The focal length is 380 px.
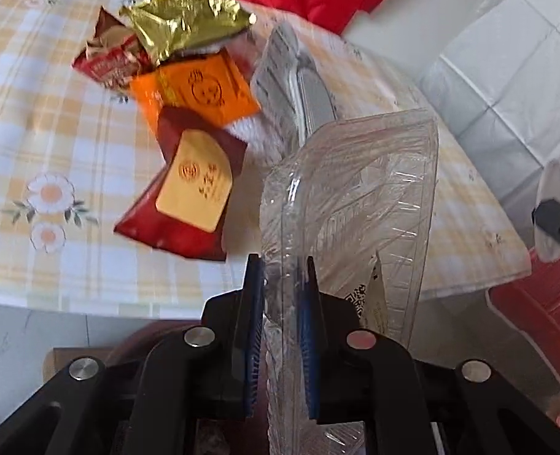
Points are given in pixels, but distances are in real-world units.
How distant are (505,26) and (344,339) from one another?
3.270 feet

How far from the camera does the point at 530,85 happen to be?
2.469 feet

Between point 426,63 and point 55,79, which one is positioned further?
point 426,63

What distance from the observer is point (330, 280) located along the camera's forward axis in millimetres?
152

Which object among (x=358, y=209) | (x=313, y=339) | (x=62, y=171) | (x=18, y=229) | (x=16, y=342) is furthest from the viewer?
(x=16, y=342)

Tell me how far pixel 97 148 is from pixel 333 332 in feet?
0.930

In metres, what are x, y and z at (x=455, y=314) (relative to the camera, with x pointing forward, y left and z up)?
(1.183, -0.597, -0.318)

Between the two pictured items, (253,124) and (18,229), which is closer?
(18,229)

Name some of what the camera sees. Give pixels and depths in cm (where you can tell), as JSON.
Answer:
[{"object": "gold foil wrapper", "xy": [182, 18], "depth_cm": 31.3}, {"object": "orange packet", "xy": [197, 91], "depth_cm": 32.9}, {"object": "red wrapper", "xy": [112, 58], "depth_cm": 28.1}, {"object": "clear plastic clamshell box", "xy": [355, 202]}]

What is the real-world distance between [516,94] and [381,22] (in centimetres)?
40.2

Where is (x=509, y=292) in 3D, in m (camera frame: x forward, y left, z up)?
(1.001, -0.699, -0.226)

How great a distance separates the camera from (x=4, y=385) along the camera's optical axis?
0.502 metres

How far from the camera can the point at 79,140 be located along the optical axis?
0.290 m

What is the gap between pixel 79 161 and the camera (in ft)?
0.916

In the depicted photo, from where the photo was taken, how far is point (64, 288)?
0.223m

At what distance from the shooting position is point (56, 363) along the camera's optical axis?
478 mm

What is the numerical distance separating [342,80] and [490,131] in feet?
1.652

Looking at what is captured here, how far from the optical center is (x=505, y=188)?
0.894 metres
